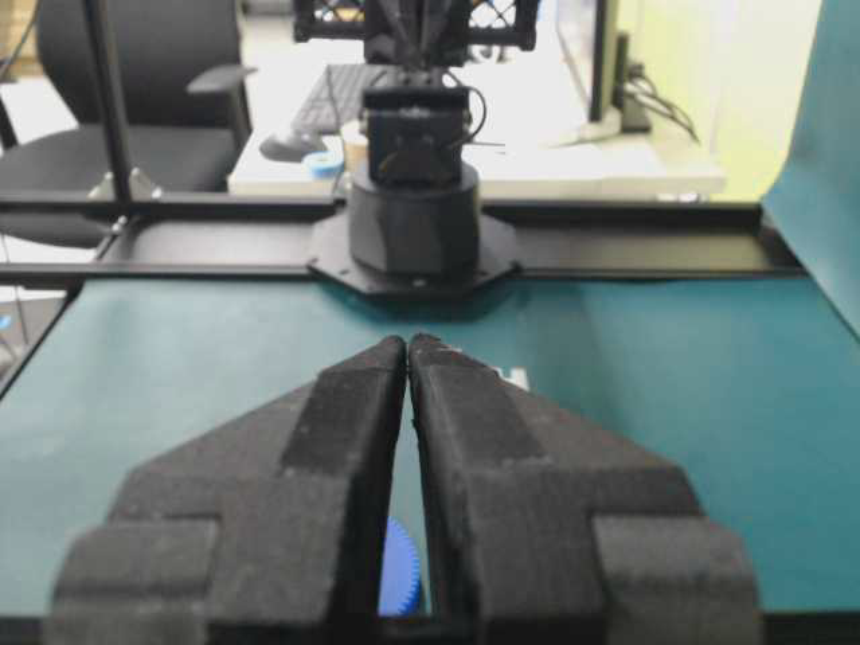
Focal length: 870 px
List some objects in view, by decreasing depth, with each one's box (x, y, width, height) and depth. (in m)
black office chair: [0, 0, 250, 247]; 1.777 m
computer monitor: [558, 0, 61, 122]; 1.157 m
black computer mouse: [259, 130, 68, 33]; 1.062 m
blue tape roll: [302, 150, 42, 29]; 1.002 m

